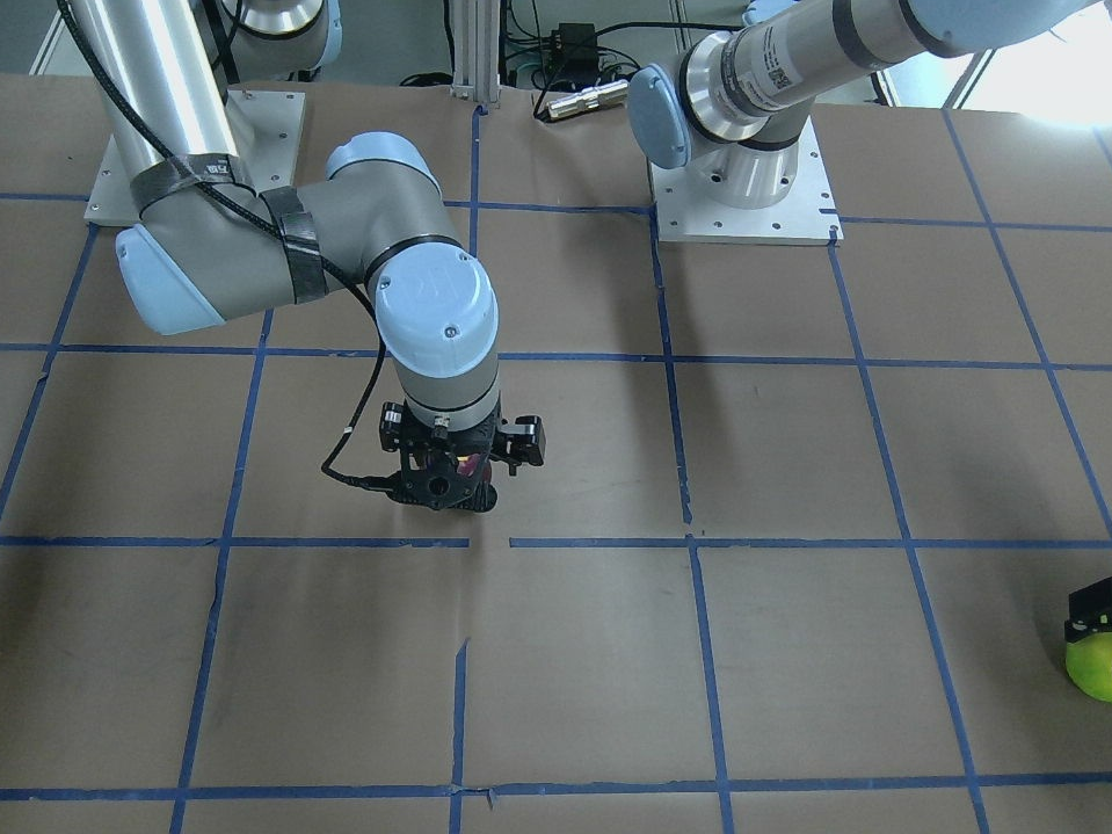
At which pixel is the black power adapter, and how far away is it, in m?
(571, 51), 2.286 m
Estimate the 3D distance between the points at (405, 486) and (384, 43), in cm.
203.4
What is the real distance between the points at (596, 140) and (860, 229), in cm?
38.6
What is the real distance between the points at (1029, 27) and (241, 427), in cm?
80.3
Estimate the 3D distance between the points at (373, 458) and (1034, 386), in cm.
80.1
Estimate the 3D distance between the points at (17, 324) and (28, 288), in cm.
5.7
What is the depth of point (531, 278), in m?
1.035
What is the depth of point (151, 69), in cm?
52.3
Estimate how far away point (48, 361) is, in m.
0.941
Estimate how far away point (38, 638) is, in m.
0.784
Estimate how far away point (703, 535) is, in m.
0.866
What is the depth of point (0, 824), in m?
0.702
